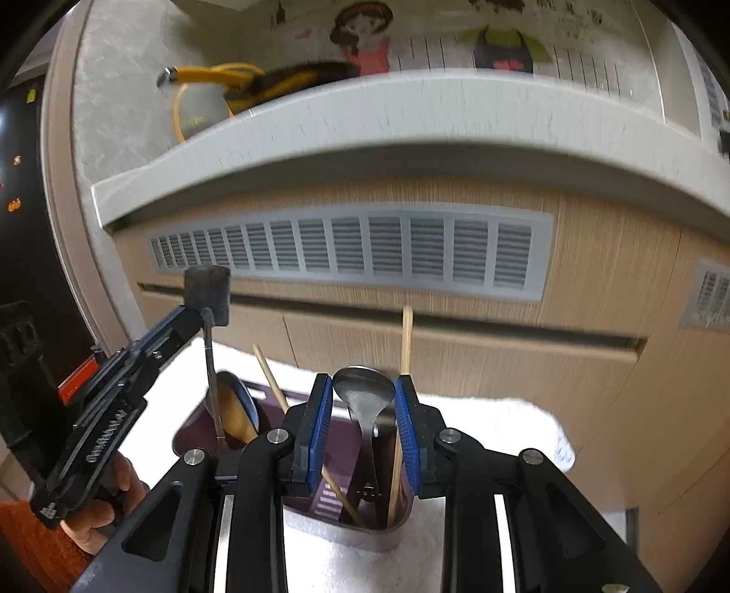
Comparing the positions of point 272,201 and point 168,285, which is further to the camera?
point 168,285

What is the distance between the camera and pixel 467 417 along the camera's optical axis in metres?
0.283

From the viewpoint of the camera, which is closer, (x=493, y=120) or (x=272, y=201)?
(x=493, y=120)

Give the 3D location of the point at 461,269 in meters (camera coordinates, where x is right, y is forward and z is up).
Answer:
(0.085, 0.234, 0.035)

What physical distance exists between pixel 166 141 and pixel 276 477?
831mm

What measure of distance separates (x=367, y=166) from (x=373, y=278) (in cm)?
10.6

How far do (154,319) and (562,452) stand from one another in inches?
31.88

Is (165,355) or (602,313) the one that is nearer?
(165,355)

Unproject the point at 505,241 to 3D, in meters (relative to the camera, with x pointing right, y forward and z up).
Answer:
(0.116, 0.205, 0.056)

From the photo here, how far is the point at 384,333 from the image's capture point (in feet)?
0.994

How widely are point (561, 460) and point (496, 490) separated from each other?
12.94 inches

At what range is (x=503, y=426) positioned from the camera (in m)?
0.247

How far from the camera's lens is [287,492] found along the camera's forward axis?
64 mm

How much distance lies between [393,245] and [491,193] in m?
0.098

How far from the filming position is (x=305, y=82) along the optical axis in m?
0.379

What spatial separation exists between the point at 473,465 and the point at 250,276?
32.8 centimetres

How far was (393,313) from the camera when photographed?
0.966 feet

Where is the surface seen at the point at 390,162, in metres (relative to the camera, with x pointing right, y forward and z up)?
(0.022, 0.207, 0.120)

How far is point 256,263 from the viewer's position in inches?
12.41

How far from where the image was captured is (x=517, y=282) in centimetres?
21.8

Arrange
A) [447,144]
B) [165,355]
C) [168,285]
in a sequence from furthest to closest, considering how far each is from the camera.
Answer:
[168,285], [447,144], [165,355]

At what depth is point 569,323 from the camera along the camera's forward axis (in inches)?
8.44

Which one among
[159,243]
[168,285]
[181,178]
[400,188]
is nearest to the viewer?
[400,188]
